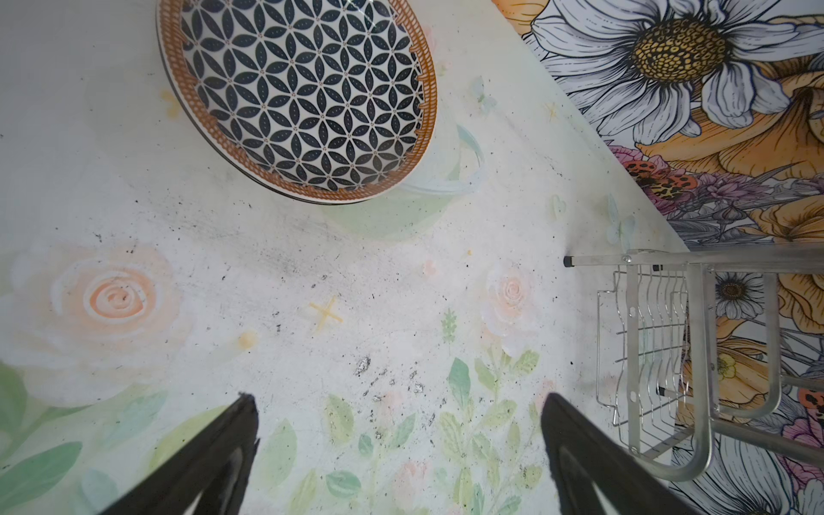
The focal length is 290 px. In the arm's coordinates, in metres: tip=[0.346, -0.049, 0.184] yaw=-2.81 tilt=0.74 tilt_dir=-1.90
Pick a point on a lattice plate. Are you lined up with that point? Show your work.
Lattice plate: pixel (295, 93)
Spot straight below the gripper: (298, 332)
Error right in the picture: about -0.011 m
Error up in the picture: about 0.182 m
Picture right, in the arm's axes = (cos(yaw), sin(yaw)) = (cos(-2.81), sin(-2.81)) = (-0.946, -0.326)
Picture up, in the arm's axes = (-sin(yaw), cos(yaw)) = (0.326, -0.946)
Move = error right * picture right + error up * picture up = -0.011 * (-0.946, -0.326) + 0.182 * (0.326, -0.946) = (0.070, -0.169) m
Goal = tip + move = (0.346, -0.049) + (0.070, -0.169) = (0.416, -0.218) m
Distance to move = sqrt(0.070^2 + (-0.169)^2) = 0.183 m
Lined up (within 0.02 m)? 0.183 >= 0.02, so no
